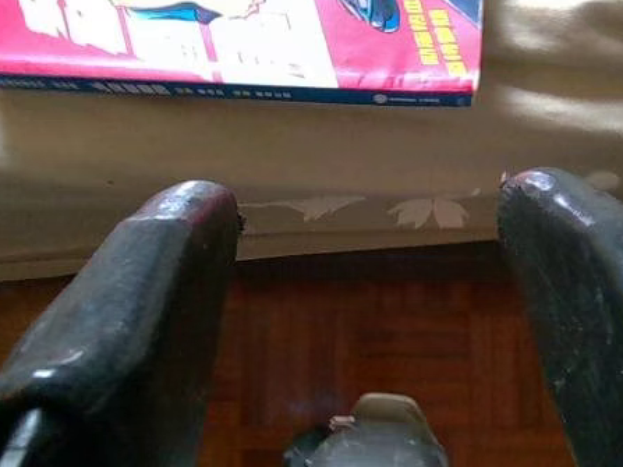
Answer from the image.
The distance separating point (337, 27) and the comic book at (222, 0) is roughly 2 inches.
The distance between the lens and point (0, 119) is 9 inches.
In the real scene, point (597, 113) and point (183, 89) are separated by 6 inches, point to point.
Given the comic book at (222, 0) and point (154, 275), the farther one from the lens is the comic book at (222, 0).
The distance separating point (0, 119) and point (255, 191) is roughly 4 inches.
